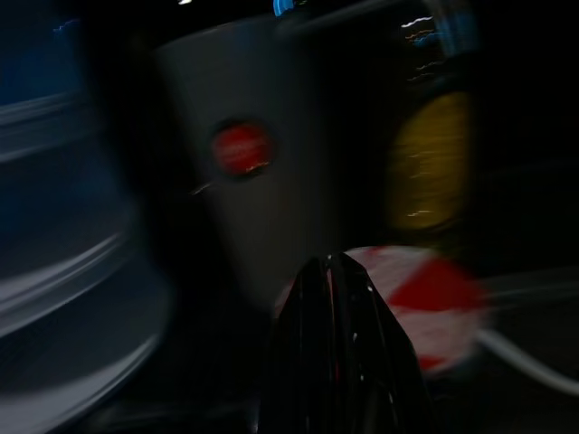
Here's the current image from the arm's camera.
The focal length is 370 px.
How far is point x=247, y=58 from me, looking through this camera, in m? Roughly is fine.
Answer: 0.28 meters, roughly.
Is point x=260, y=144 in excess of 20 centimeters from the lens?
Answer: yes
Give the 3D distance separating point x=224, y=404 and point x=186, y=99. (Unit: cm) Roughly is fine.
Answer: Around 24 centimeters.
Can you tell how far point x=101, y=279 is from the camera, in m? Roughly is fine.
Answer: Maybe 0.28 meters.
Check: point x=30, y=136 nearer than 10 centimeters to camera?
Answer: no
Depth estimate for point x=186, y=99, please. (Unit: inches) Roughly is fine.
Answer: It's roughly 12 inches from the lens.
